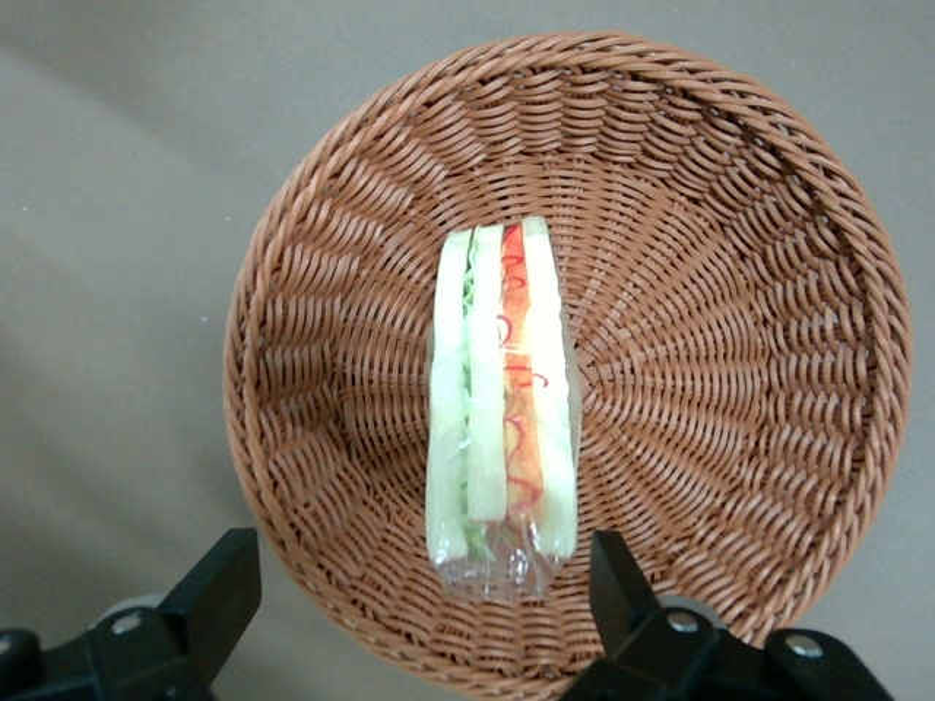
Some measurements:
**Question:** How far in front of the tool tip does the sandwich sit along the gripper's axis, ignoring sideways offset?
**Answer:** 4.1 cm

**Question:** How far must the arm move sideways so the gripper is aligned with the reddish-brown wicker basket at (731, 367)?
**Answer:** 14.2 cm right

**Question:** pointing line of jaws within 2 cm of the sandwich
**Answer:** no

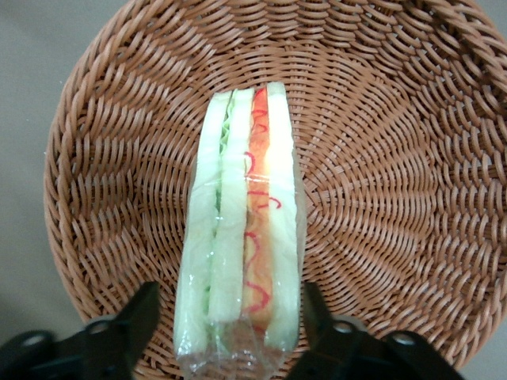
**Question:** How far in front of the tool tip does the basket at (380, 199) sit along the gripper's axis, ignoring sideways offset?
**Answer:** 6.2 cm

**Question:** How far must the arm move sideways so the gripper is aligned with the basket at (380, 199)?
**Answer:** 10.2 cm right

